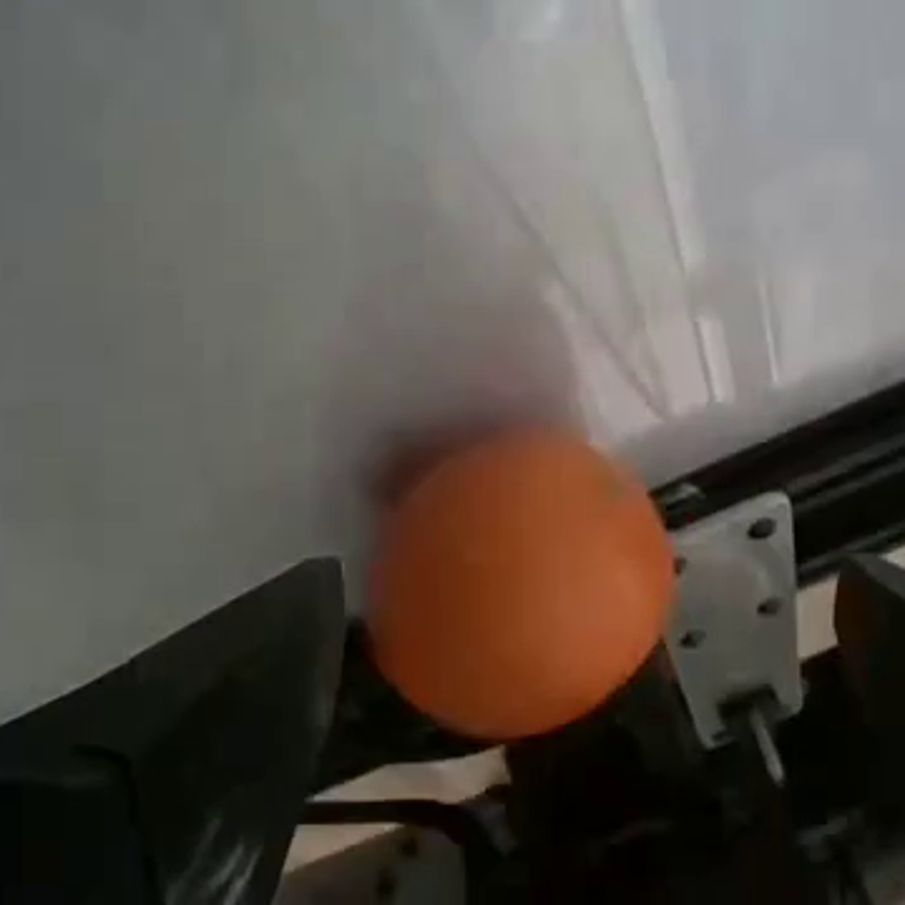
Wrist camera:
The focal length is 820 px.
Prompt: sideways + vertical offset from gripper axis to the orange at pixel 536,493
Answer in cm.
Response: Move the gripper 0.6 centimetres left and 2.5 centimetres down.

